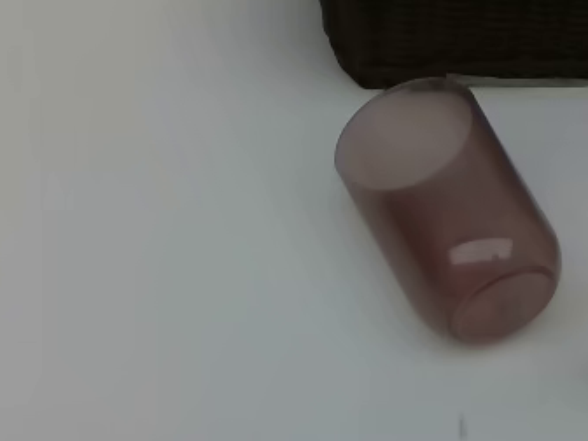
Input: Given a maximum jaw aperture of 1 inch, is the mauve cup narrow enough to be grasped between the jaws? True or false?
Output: False
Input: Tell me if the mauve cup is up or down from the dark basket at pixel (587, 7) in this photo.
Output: Down
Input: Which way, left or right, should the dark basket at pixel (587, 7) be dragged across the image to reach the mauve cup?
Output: Left
